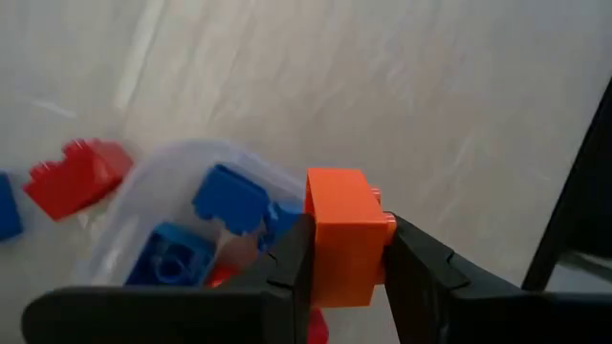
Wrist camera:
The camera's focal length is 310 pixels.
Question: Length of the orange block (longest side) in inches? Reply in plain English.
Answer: Measured along its longest side, the orange block is about 1.6 inches.

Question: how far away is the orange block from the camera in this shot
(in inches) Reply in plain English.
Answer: The distance between the camera and the orange block comes out to 3.1 inches.

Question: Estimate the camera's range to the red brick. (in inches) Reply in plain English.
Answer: The distance between the lens and the red brick is 5.1 inches.

